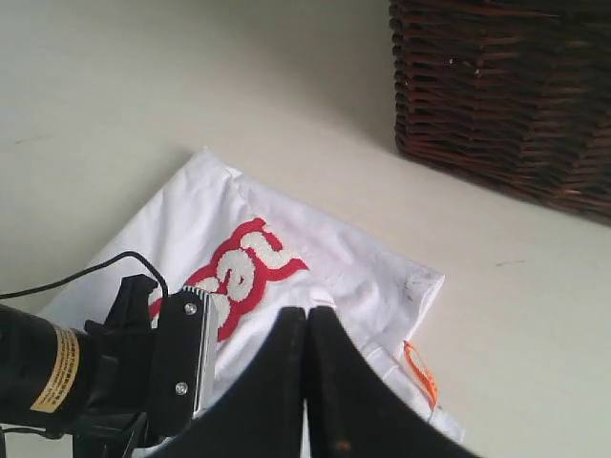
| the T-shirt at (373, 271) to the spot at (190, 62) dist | 370 mm |
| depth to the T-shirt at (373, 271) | 425 mm |
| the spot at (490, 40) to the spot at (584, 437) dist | 286 mm |
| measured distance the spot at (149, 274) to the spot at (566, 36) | 388 mm |
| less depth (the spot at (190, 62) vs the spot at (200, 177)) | The spot at (200, 177) |
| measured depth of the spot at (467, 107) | 358 mm |
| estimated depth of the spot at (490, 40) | 289 mm |
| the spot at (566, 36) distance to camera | 259 mm |
